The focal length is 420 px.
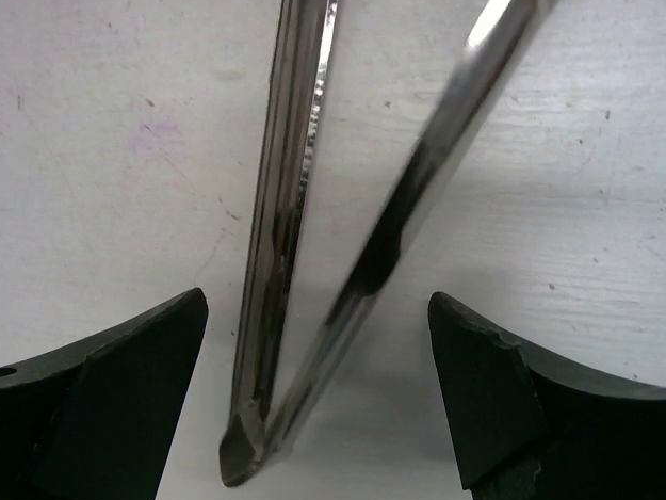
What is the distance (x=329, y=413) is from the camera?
176 millimetres

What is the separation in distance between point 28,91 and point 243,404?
0.549 feet

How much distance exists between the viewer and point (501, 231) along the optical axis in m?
0.147

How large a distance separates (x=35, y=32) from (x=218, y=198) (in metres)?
0.106

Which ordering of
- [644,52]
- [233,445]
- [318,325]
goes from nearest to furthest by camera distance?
[644,52], [318,325], [233,445]

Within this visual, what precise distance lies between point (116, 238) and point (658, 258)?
0.689 ft

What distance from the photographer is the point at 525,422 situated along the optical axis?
77 mm

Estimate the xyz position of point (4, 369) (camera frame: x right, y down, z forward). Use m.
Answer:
(-0.066, 0.024, 0.083)

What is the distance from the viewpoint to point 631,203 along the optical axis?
135 millimetres

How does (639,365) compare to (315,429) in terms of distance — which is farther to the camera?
(315,429)

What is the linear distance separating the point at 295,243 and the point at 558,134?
0.100 meters

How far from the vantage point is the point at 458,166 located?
0.146 m

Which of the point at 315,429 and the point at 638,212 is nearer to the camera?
the point at 638,212

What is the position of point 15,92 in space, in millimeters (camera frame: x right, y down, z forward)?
(-140, -70, 184)

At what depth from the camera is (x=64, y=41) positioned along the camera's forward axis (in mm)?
173

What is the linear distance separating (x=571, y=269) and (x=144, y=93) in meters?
0.176

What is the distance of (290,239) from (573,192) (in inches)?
4.03

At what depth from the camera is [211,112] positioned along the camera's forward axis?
164mm

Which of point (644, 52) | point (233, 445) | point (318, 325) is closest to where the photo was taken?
point (644, 52)

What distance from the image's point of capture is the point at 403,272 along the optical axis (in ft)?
0.517

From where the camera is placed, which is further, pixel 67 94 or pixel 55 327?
pixel 55 327

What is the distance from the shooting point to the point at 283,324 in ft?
0.569

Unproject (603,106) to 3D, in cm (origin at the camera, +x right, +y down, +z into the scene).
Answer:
(8.6, -4.6, 13.2)
